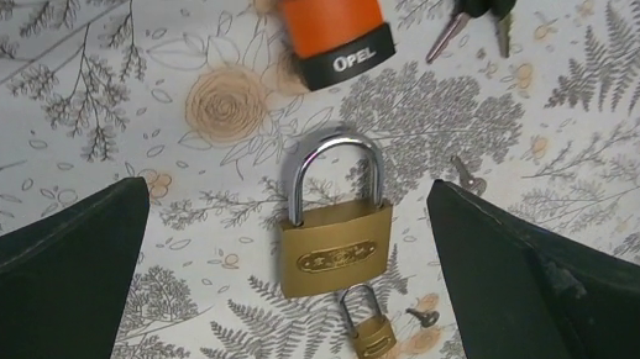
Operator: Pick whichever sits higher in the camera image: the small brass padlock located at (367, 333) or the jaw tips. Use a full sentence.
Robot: The jaw tips are higher in the camera image.
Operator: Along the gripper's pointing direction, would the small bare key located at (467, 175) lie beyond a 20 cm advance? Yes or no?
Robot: no
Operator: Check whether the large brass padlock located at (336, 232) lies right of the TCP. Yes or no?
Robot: yes
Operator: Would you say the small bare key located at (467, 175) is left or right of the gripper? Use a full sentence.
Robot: With respect to the fingers, the small bare key located at (467, 175) is located on the right.
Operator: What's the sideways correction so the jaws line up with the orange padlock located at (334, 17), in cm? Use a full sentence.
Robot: The left/right displacement of the orange padlock located at (334, 17) relative to the tool tip is 1.8 cm to the right.
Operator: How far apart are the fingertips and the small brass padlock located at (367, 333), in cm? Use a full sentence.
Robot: Distance from the claw tips to the small brass padlock located at (367, 333) is estimated at 21.9 cm.
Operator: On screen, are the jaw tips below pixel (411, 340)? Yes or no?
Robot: No.
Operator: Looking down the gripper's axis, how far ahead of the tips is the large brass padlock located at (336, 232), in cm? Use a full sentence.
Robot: Along the tool axis, the large brass padlock located at (336, 232) sits beyond the tool tip by 4.7 cm.
